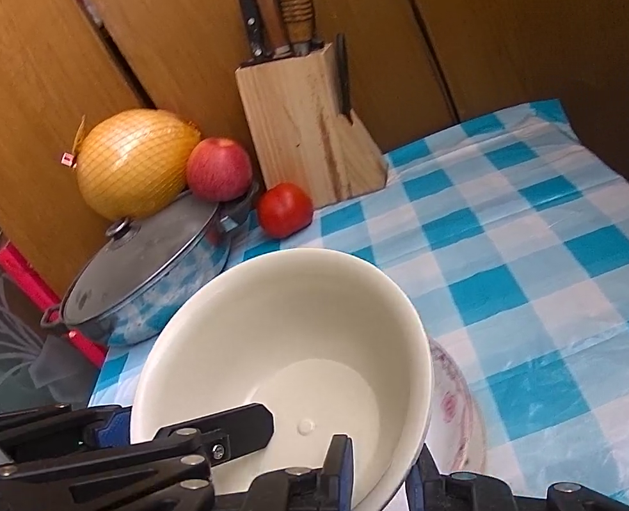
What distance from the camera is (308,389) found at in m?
0.177

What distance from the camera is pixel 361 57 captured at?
61.7 centimetres

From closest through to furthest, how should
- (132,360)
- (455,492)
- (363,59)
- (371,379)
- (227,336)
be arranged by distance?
(455,492) → (371,379) → (227,336) → (132,360) → (363,59)

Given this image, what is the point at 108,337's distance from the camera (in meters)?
0.545

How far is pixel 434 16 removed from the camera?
0.577m

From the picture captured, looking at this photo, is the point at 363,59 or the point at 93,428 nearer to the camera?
the point at 93,428

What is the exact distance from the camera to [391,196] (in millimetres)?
583

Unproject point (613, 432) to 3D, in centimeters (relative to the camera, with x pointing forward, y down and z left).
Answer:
(22.9, 10.0, -17.7)

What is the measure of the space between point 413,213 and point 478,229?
93mm

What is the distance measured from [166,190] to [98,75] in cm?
22.7

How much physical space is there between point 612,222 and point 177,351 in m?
0.383

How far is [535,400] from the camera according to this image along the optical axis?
27.4cm

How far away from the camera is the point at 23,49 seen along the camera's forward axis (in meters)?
0.579

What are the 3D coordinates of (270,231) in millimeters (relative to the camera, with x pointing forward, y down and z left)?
(602, -31, 55)

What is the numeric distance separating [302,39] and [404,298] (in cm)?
46.0

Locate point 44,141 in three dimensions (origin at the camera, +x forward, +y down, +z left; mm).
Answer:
(666, -200, 434)

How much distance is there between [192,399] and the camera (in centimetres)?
17.6

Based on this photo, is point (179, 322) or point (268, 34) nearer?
point (179, 322)

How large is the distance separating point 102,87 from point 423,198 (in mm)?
488

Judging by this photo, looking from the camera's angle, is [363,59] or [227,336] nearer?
[227,336]

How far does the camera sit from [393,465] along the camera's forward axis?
0.112 meters

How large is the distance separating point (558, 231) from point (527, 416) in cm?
19.9

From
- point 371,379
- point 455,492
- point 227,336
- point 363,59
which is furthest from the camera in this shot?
point 363,59
